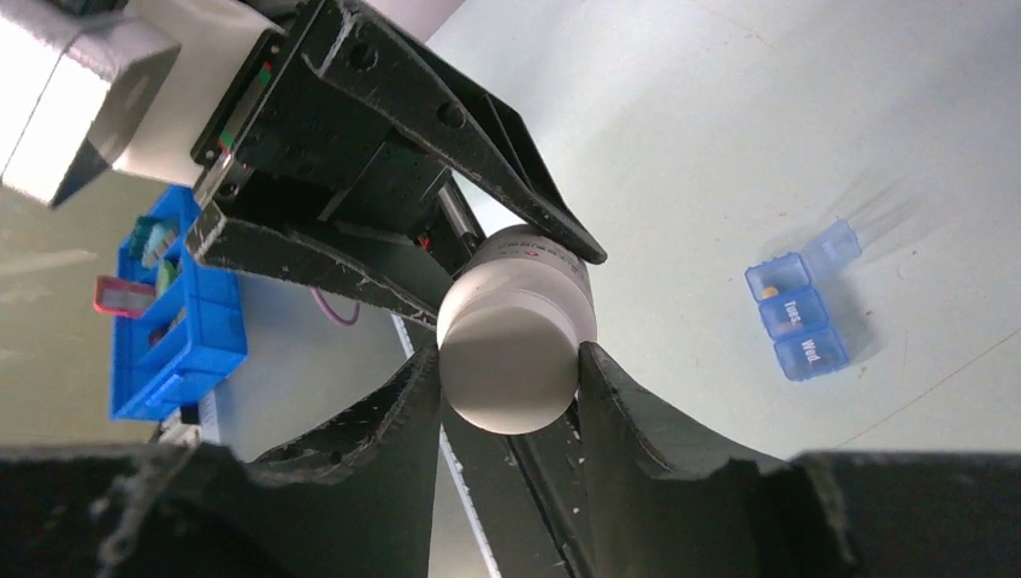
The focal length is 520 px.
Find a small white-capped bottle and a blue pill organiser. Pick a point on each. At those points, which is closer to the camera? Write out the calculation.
Small white-capped bottle: pixel (515, 322), depth ~ 13.2 cm
Blue pill organiser: pixel (782, 279), depth ~ 36.2 cm
Depths: 13.2 < 36.2
Closer to the camera: small white-capped bottle
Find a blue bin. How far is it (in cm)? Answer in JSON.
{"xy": [164, 373], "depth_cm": 67.9}
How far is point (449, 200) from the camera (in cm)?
58.8
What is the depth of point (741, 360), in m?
0.381
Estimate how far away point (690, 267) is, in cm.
42.3
